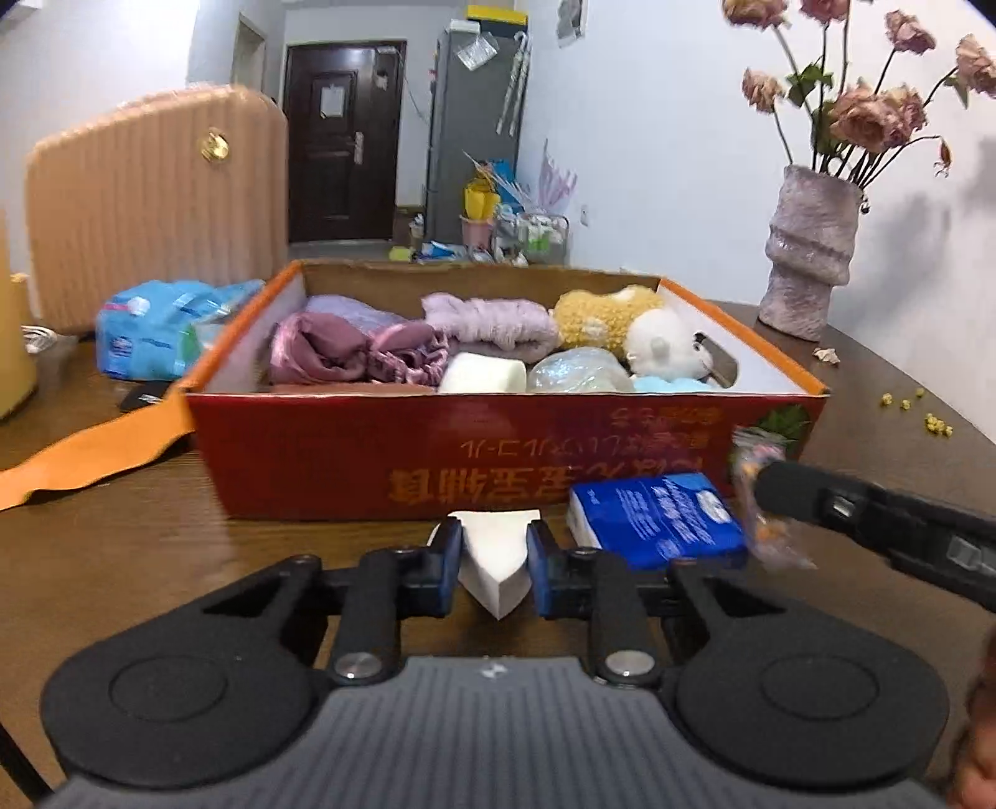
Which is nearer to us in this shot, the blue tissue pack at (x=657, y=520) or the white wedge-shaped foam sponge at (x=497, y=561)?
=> The white wedge-shaped foam sponge is closest.
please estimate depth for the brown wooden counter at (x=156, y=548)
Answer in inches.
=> Roughly 6.6 in.
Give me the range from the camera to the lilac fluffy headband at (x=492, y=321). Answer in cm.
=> I'd say 33.2 cm.
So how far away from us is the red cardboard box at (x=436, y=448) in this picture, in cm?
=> Roughly 18.6 cm.
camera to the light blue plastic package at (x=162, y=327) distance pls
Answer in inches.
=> Approximately 10.8 in.
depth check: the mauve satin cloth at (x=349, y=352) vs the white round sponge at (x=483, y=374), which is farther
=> The more distant is the mauve satin cloth.
